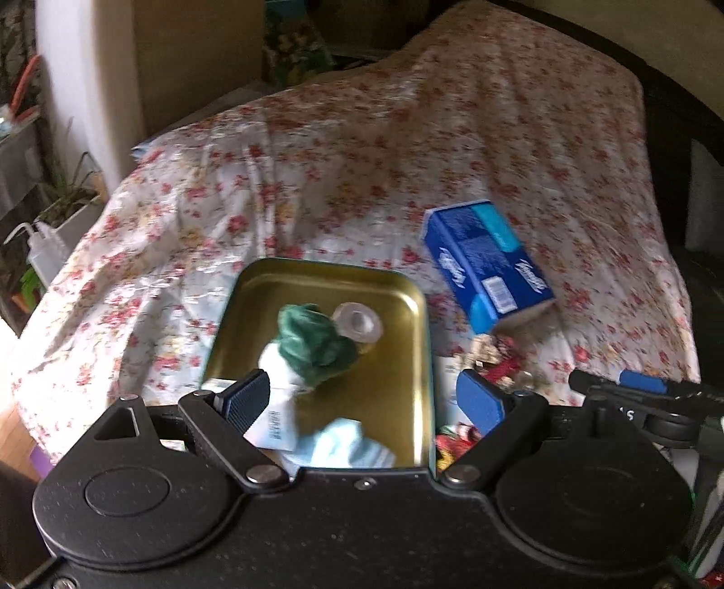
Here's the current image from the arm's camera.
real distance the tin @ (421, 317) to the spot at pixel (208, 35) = 58.8 centimeters
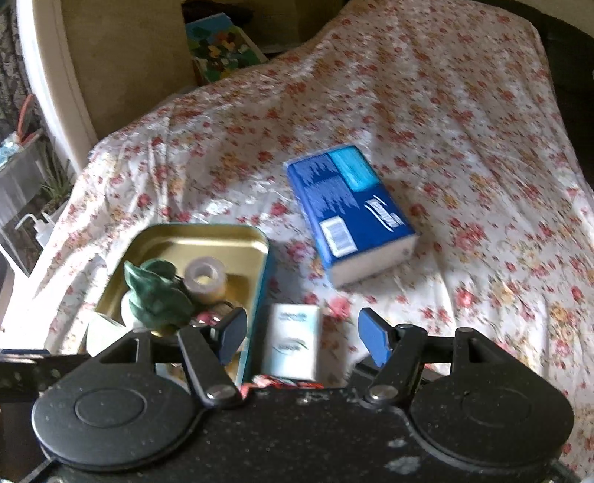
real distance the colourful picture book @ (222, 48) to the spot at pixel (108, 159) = 56.0 centimeters
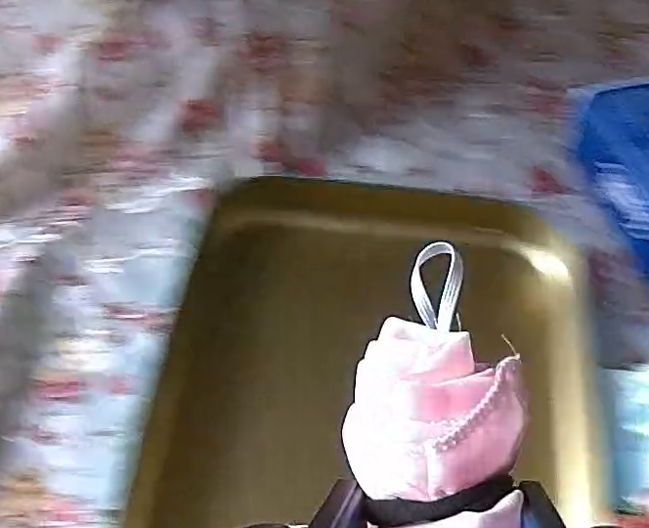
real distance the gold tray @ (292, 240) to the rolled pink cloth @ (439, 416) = 27.6 centimeters
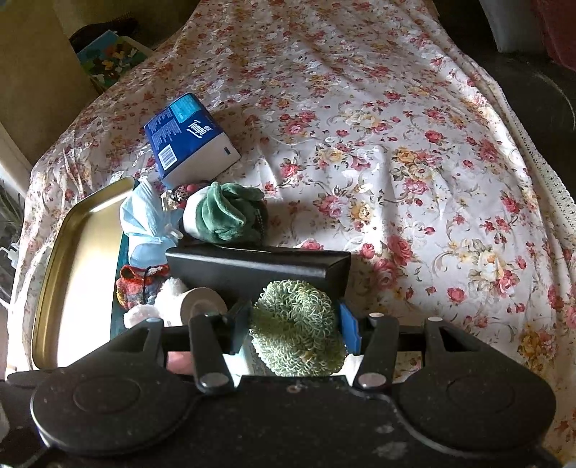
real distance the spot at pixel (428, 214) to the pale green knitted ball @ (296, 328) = 17.2 centimeters
